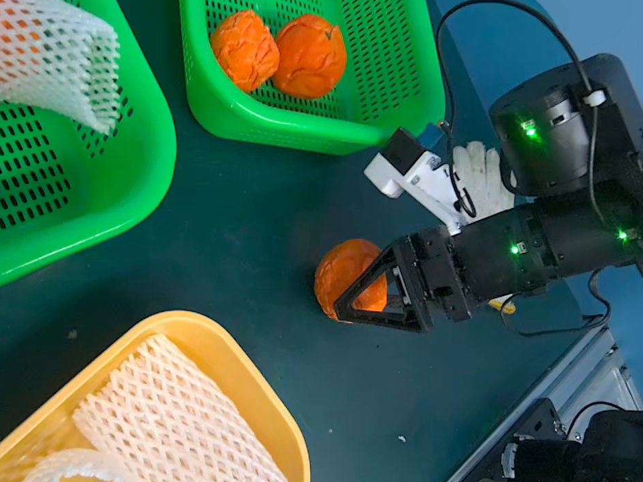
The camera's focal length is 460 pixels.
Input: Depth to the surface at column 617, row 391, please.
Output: About 69.3 cm
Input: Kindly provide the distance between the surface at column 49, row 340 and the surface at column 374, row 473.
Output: About 29.5 cm
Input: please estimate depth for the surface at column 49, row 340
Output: About 28.7 cm
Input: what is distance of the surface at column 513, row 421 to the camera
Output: About 55.4 cm
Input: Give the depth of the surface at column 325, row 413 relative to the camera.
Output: About 40.7 cm
